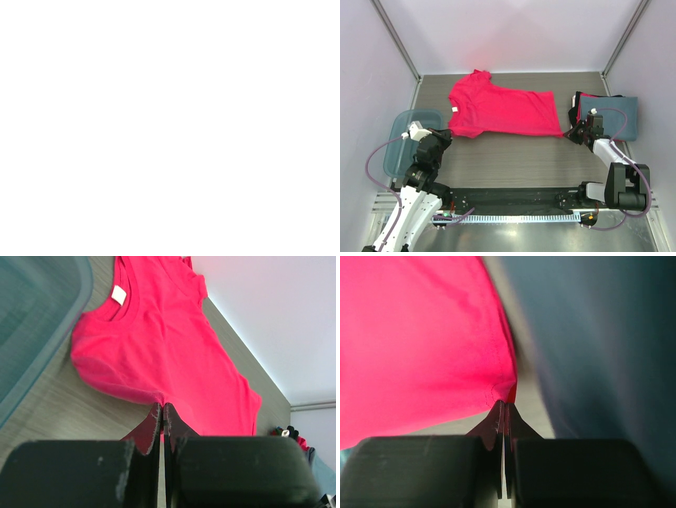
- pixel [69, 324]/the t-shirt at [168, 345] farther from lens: t-shirt at [168, 345]
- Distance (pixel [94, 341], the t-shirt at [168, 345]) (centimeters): 16.2
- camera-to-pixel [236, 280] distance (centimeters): 57.2
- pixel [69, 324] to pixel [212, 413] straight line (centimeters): 36.5
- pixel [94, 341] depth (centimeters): 32.1
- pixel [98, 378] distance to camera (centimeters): 29.7
